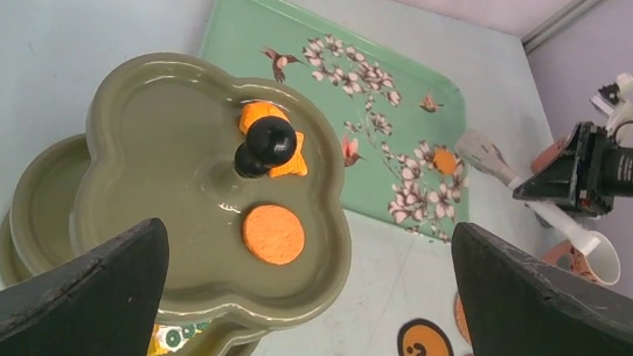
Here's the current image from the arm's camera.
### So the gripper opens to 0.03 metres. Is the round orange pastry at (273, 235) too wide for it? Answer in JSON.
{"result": true}

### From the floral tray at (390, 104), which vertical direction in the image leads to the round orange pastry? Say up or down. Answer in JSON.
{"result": "down"}

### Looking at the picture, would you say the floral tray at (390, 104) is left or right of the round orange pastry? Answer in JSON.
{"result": "right"}

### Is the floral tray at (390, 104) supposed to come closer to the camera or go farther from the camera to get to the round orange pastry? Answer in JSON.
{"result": "closer"}

